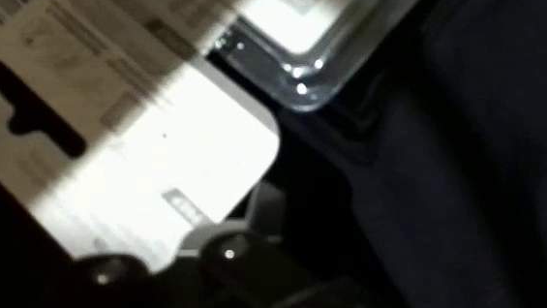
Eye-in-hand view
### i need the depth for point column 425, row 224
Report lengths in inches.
About 6.9 in.

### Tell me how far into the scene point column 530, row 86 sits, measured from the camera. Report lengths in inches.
Somewhere near 6.7 in.

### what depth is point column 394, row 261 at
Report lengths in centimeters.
The depth is 17.3 cm.

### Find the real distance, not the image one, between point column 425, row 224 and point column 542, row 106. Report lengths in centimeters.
The distance is about 4.1 cm.

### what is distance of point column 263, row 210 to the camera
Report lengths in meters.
Close to 0.132 m.

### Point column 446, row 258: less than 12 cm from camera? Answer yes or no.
no

